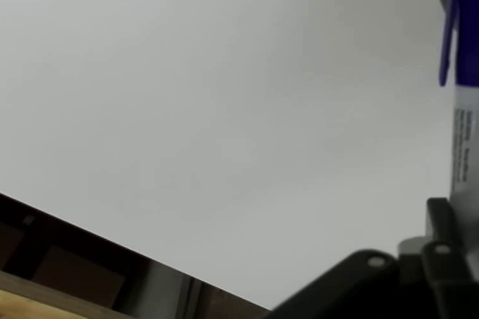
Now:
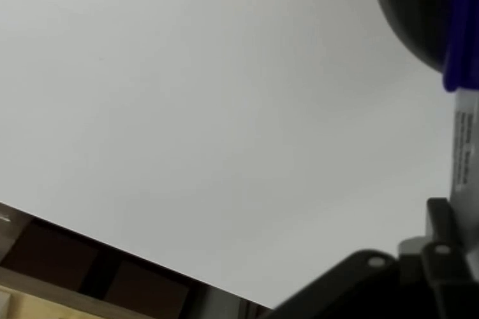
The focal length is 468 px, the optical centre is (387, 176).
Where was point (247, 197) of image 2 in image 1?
[202, 159]
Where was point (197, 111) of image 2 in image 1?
[153, 57]
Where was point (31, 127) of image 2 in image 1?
out of view
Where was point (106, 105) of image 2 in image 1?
[50, 44]
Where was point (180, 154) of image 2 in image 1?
[131, 106]
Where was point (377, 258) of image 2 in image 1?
on the gripper
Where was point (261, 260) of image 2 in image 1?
[211, 231]
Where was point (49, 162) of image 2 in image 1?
out of view
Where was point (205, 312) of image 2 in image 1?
[142, 302]
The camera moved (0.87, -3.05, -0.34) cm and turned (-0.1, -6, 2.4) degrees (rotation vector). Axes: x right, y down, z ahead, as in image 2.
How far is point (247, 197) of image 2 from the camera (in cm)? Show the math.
Same point in image 1: (202, 159)
Lens distortion: small
With the camera's turn undone = (202, 159) rotated by (0.1, 6, -2.4) degrees = (256, 165)
Parallax in y = 165 - 197 = -32 px
Pixels from centre = 165 - 176 = -11 px
Depth = (focal length * move down - pixels from centre * move ahead) / parallax = (468 * (-3.05) - (-11) * (-0.34)) / (-32) = (-1427.4 - 3.74) / (-32) = -1431.14 / (-32) = 44.7 cm
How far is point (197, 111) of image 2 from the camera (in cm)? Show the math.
Same point in image 1: (153, 57)
Lens distortion: small
With the camera's turn undone = (153, 57) rotated by (0.1, 6, -2.4) degrees = (207, 70)
Parallax in y = 70 - 111 = -41 px
Pixels from centre = 70 - 176 = -106 px
Depth = (focal length * move down - pixels from centre * move ahead) / parallax = (468 * (-3.05) - (-106) * (-0.34)) / (-41) = (-1427.4 - 36.04) / (-41) = -1463.44 / (-41) = 35.7 cm
